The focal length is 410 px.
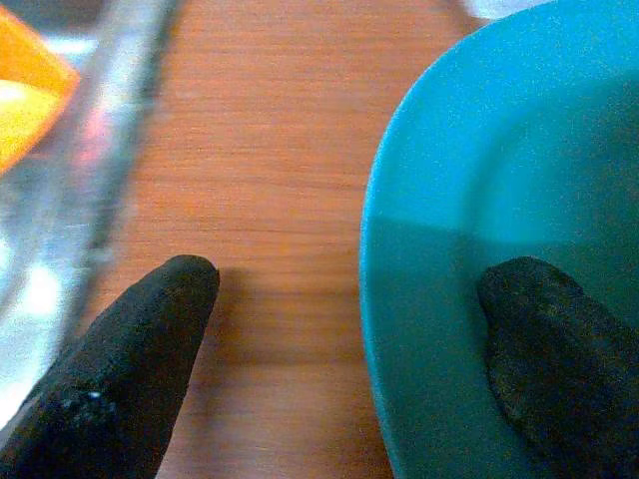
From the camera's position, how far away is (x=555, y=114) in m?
0.122

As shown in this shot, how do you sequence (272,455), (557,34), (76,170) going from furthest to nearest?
1. (76,170)
2. (557,34)
3. (272,455)

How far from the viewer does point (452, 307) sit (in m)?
0.088

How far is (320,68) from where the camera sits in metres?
0.174

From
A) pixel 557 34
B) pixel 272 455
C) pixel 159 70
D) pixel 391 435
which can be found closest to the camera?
pixel 391 435

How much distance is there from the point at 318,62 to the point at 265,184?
72mm

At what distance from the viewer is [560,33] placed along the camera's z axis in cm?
11.7

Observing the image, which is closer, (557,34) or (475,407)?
(475,407)

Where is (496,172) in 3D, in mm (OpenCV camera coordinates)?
(51, -18, 114)

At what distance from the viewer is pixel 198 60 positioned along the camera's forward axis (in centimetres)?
17.8

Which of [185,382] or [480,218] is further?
[480,218]

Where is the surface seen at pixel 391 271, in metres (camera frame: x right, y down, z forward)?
(0.016, 0.008, 0.086)

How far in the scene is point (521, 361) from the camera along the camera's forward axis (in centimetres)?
7.9

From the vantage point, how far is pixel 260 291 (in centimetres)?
11.5

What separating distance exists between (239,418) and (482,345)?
0.059 m

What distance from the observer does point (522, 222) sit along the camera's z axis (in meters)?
0.115

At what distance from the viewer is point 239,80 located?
0.559ft

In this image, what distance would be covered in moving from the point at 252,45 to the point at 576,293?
0.167 metres

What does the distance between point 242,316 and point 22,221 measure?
7.8 cm

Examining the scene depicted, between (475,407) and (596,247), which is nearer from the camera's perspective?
(475,407)

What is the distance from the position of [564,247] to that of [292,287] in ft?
0.255

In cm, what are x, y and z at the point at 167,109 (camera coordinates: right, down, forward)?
(-6.0, -5.0, 16.0)

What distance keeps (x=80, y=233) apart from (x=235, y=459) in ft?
0.269
